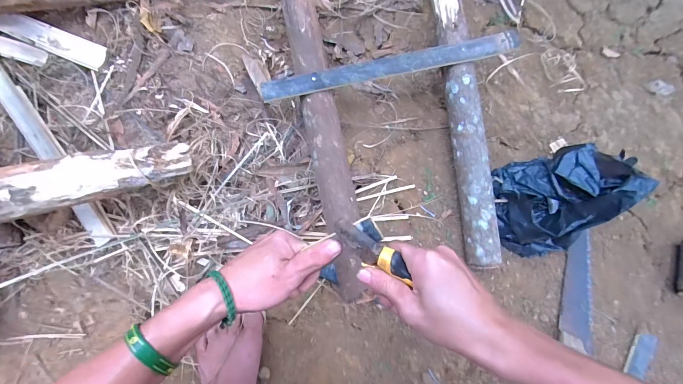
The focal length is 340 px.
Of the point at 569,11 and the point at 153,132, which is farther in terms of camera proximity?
the point at 569,11

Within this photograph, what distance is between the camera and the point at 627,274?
22.01 inches

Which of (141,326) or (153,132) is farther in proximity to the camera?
(153,132)

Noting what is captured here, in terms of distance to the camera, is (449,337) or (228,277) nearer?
(449,337)

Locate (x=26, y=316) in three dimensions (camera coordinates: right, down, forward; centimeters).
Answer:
(-47.8, 19.0, 51.2)

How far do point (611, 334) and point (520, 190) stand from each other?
0.288 meters

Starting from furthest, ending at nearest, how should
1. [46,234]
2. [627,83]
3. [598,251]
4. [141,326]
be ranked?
1. [627,83]
2. [598,251]
3. [46,234]
4. [141,326]

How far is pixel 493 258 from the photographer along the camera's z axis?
512 mm

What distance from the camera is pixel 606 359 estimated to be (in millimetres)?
538

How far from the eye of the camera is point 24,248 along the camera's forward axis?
512mm

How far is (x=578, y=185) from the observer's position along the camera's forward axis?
47.3 cm

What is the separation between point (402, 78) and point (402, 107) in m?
0.058

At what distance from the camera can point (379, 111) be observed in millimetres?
598

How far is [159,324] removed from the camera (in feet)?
0.900

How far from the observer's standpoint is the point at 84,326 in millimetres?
513

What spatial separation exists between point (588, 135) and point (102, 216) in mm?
829

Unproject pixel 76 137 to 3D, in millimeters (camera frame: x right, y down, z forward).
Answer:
(-427, -89, 543)

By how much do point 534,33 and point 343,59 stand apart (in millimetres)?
376

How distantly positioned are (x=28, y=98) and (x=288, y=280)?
1.828ft

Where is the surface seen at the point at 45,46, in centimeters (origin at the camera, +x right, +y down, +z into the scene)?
(-49.9, -24.5, 56.8)

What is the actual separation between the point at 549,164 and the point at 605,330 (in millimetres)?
297

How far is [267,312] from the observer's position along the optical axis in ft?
1.732

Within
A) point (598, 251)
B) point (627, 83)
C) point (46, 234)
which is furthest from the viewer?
point (627, 83)
